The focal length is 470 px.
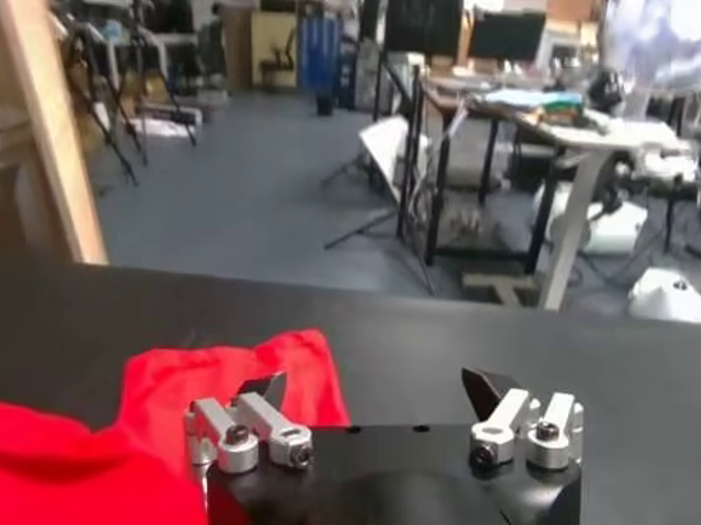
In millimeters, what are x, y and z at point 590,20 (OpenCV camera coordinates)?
(2837, -2858, 5536)

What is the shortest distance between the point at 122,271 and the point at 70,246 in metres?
0.621

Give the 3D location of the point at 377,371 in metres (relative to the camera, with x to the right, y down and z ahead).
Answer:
(0.020, 0.081, 0.347)

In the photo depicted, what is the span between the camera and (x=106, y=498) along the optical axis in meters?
0.235

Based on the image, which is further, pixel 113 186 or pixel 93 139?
pixel 93 139

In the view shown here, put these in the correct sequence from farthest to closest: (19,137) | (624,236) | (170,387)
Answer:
(624,236)
(19,137)
(170,387)

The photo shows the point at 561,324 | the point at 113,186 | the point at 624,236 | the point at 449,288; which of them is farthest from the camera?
the point at 113,186

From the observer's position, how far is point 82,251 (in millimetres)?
991

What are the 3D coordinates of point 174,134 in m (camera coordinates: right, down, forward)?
(-1.551, -1.127, 4.173)

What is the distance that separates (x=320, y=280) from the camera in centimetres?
207.1

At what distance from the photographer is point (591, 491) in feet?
0.870

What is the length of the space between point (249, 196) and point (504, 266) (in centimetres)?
161.5

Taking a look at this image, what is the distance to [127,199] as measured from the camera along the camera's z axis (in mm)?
2795

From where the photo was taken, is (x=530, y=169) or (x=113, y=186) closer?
(x=113, y=186)

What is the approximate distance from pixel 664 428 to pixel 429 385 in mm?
159

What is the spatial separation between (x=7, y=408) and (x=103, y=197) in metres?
2.851

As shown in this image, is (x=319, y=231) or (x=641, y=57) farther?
(x=319, y=231)

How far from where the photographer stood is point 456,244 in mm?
2410

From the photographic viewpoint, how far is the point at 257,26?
663.8cm

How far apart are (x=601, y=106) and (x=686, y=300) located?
105.5 centimetres

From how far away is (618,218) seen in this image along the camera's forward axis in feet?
7.872

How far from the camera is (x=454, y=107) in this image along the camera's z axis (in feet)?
6.147

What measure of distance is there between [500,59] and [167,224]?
99.16 inches
